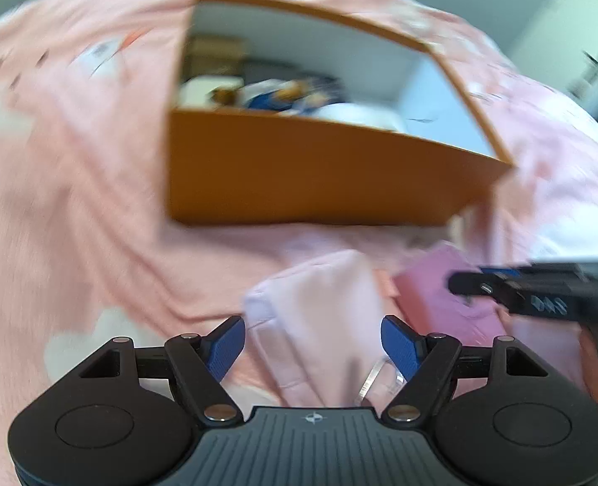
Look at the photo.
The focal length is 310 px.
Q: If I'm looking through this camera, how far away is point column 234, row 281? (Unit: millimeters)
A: 213
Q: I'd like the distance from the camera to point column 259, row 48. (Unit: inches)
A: 12.1
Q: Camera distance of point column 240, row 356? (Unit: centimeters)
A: 19.0
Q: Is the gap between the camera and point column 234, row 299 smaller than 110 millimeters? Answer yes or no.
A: No.
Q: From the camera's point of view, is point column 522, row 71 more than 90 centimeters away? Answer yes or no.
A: Yes.
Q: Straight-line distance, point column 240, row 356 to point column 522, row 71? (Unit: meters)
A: 2.811
